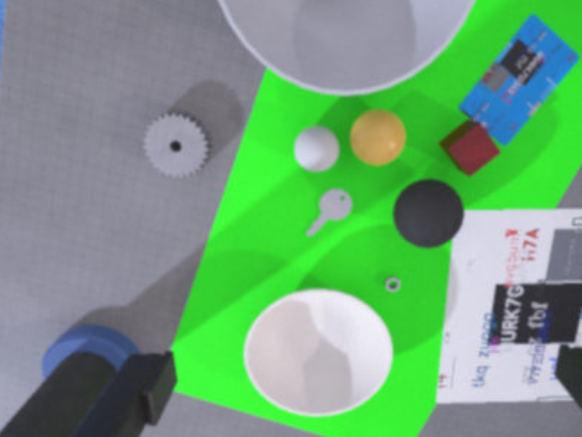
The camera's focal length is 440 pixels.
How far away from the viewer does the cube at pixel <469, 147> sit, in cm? around 33.7 cm
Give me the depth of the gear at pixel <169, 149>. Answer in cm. around 36.0 cm
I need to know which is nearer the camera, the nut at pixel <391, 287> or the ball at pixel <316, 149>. the ball
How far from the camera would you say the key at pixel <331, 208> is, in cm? around 38.4 cm
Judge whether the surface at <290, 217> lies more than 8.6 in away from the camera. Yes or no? yes
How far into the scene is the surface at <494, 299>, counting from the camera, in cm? around 40.7 cm
